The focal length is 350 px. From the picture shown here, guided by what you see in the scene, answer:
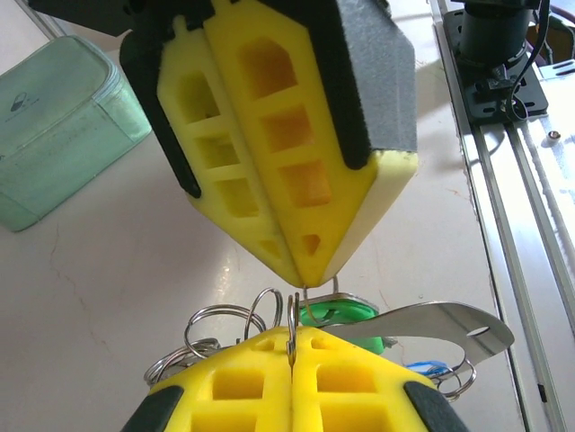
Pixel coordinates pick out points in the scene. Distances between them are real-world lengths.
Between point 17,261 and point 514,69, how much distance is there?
24.22 inches

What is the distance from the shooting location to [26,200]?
440 mm

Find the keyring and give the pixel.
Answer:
[292,317]

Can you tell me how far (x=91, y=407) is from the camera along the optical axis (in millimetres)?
307

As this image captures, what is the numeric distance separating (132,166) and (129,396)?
289 millimetres

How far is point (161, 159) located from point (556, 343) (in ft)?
1.467

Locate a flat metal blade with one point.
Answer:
(431, 325)

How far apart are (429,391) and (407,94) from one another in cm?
6.2

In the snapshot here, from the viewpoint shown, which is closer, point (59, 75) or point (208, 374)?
point (208, 374)

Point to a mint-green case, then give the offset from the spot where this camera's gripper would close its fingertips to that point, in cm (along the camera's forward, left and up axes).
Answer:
(54,135), offset (33.1, 28.5, 13.2)

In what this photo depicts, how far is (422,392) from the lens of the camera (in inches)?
2.44

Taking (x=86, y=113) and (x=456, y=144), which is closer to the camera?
(x=456, y=144)

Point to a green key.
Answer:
(346, 311)

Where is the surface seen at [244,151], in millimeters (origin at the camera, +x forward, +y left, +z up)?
(75, 9, 13)

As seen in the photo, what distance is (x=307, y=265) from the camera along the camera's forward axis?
0.269 feet

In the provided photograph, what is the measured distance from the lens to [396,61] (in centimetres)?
7.5

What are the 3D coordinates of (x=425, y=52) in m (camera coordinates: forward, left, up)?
(0.434, -0.170, 0.201)

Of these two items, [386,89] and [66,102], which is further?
[66,102]

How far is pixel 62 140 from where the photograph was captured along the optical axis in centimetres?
43.2

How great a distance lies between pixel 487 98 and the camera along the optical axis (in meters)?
0.359

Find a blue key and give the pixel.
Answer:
(427, 367)

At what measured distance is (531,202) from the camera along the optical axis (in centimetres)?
29.8
